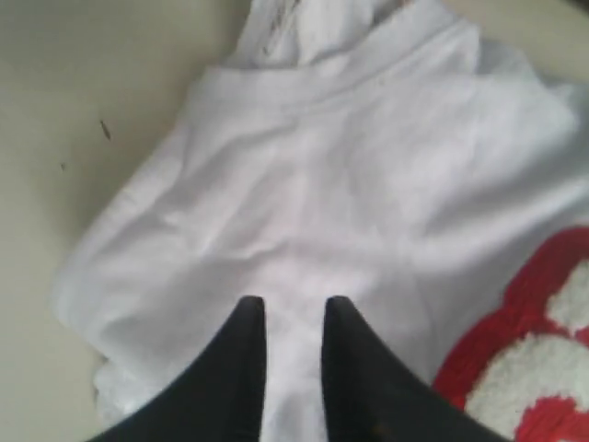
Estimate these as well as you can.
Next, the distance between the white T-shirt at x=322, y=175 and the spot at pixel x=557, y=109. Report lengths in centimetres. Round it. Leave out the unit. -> 10
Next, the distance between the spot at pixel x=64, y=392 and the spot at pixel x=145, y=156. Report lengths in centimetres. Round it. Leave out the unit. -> 12
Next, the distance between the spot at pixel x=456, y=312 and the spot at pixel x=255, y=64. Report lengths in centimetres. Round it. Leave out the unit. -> 15
